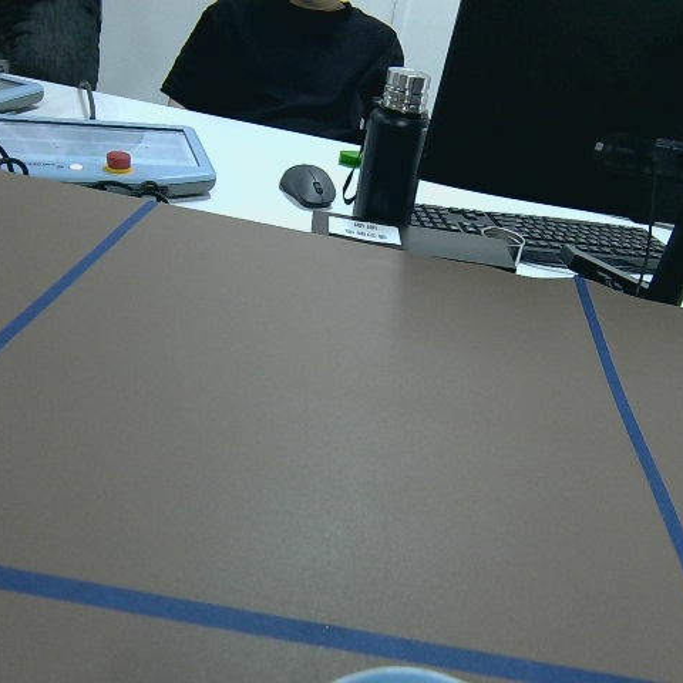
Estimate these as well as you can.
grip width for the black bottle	0.064 meters.
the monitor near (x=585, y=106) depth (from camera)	0.646 meters.
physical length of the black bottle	0.163 meters.
